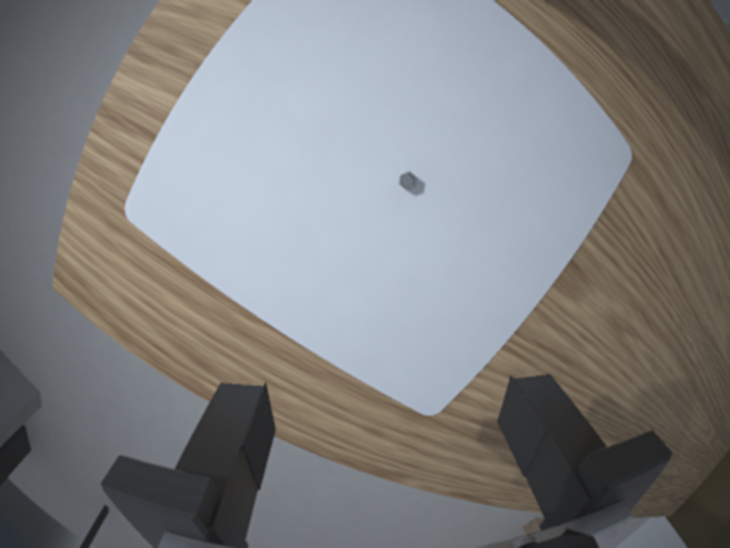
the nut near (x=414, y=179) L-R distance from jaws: right by 22mm
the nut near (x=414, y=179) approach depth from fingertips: 109mm
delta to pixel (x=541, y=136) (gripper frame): right by 108mm; up by 98mm; forward by 116mm
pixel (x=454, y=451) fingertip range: 201mm
